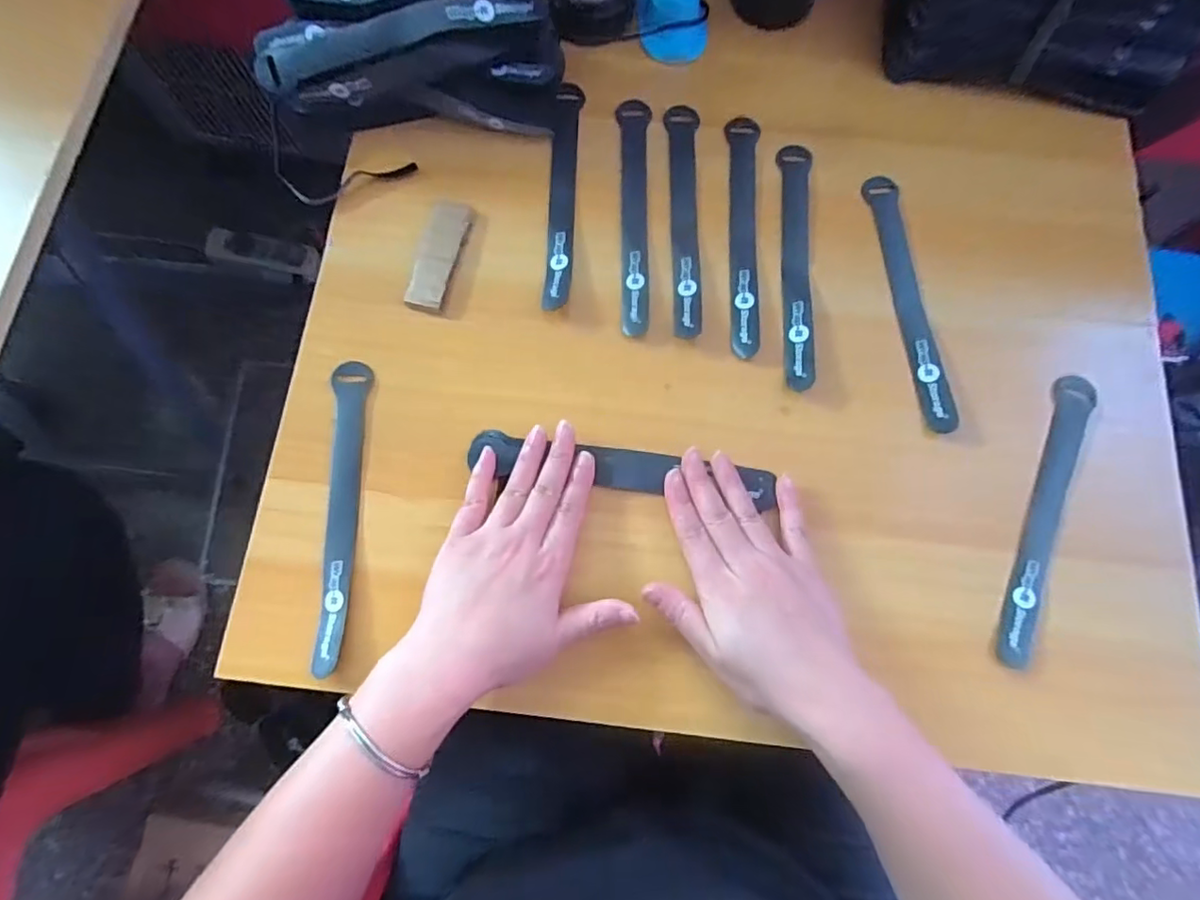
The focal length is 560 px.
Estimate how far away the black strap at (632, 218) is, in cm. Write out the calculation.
Edge pixels: (633, 99), (633, 337)
Real size ≈ 17.8 cm
Apparent size = 337 − 99 = 238 px
Distance from the camera = focal length × real size ÷ apparent size = 560 × 17.8 ÷ 238 = 41.9 cm
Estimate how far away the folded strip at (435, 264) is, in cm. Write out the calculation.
Edge pixels: (457, 203), (417, 309)
Real size ≈ 8.1 cm
Apparent size = √((457 − 417)² + (309 − 203)²) = 113 px
Distance from the camera = focal length × real size ÷ apparent size = 560 × 8.1 ÷ 113 = 40.1 cm
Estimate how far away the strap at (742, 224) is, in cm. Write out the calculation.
Edge pixels: (742, 117), (742, 360)
Real size ≈ 17.8 cm
Apparent size = 360 − 117 = 243 px
Distance from the camera = focal length × real size ÷ apparent size = 560 × 17.8 ÷ 243 = 41.0 cm
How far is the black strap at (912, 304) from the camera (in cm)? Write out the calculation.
Edge pixels: (876, 176), (946, 434)
Real size ≈ 18.8 cm
Apparent size = √((946 − 876)² + (434 − 176)²) = 267 px
Distance from the camera = focal length × real size ÷ apparent size = 560 × 18.8 ÷ 267 = 39.4 cm
